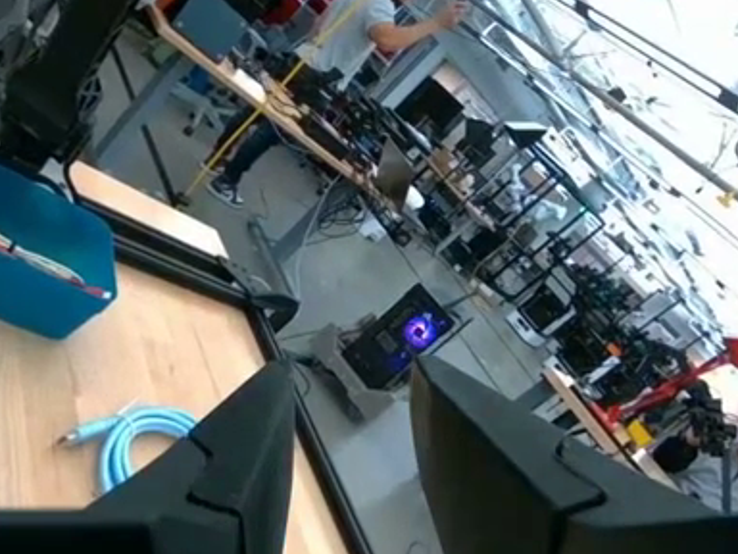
> When you look at this photo, can you tell me which of the two, point (116,553) or point (383,164), is positioned farther away from the camera that took it?
[A] point (116,553)
[B] point (383,164)
[B]
> What is the distance between the camera and point (252,420)?
[A] 7.6 cm
[B] 4.9 cm
[A]
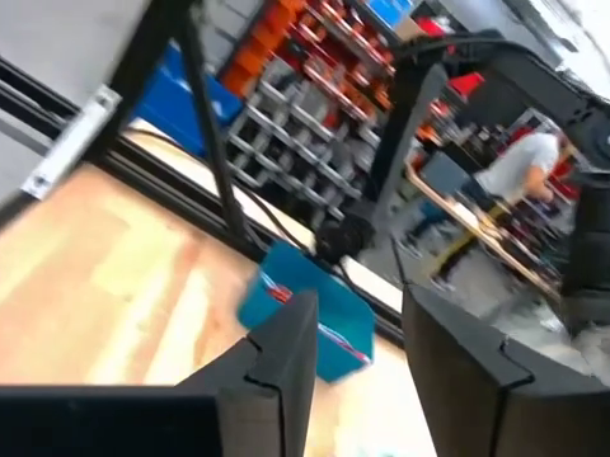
> When you look at this photo, can you tell me which of the two, point (475,433) or point (23,305), is positioned farther away from the camera that took it?
[A] point (475,433)
[B] point (23,305)
[B]
> What is the distance between the camera and point (32,321)?
[A] 60.9 cm
[B] 36.4 cm
[C] 13.0 cm
[D] 21.7 cm
[B]
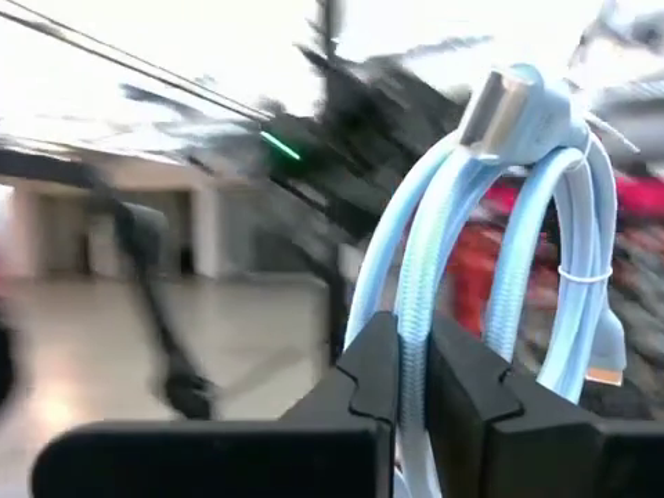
> When you look at this photo, can you tell me which of the two, point (473,145) or point (623,238), is positioned farther away from the camera that took it?
[A] point (623,238)
[B] point (473,145)
[A]
> What is the distance between the camera and point (490,163)?
[A] 9.9 cm
[B] 4.6 cm
[C] 47.4 cm
[D] 21.7 cm
[A]
